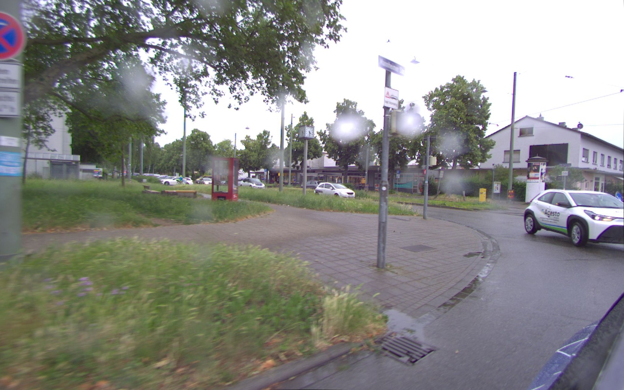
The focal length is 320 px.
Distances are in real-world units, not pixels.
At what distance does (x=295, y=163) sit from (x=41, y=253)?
56.5m

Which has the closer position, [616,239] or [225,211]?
[616,239]

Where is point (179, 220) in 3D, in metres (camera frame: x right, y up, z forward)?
(-3.83, -0.83, 9.62)

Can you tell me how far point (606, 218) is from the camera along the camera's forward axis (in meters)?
8.15

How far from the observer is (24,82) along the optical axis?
172 inches

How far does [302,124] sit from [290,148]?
30415 millimetres

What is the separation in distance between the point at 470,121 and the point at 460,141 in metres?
2.62

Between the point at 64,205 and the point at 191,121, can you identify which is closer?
the point at 64,205

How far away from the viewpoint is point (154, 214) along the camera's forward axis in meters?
10.4

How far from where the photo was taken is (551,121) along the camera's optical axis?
35.3 meters

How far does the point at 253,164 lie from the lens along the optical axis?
67500mm

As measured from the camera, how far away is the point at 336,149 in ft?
150

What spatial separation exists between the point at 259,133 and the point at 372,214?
54.4 meters

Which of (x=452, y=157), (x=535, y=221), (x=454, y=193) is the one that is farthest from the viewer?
(x=452, y=157)

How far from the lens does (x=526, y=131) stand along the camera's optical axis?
4073cm

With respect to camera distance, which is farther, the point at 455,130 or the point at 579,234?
the point at 455,130

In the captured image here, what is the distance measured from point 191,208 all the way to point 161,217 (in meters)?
1.08

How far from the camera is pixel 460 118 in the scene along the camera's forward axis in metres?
31.6

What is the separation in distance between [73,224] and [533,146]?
1687 inches

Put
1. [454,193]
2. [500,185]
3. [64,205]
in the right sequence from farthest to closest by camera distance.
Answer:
[454,193], [500,185], [64,205]

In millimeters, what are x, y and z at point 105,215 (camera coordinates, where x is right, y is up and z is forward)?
(-5109, -602, 8128)

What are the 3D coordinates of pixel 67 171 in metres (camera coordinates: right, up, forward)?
(-28.18, 2.23, 37.82)

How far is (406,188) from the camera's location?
46039 millimetres
